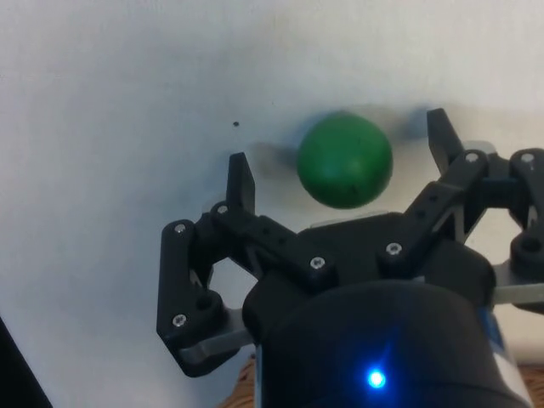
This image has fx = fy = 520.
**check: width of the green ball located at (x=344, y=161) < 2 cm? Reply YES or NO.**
NO

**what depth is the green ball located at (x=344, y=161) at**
The green ball located at (x=344, y=161) sits about 21.7 cm away.

